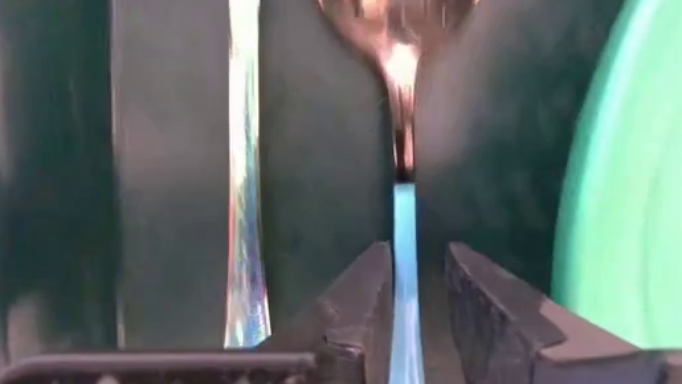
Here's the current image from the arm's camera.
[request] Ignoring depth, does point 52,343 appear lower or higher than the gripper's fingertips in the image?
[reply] lower
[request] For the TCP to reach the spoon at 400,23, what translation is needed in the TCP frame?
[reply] left: 0.2 inches; up: 2.2 inches; forward: 0.3 inches
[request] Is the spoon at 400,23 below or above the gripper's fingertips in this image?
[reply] above
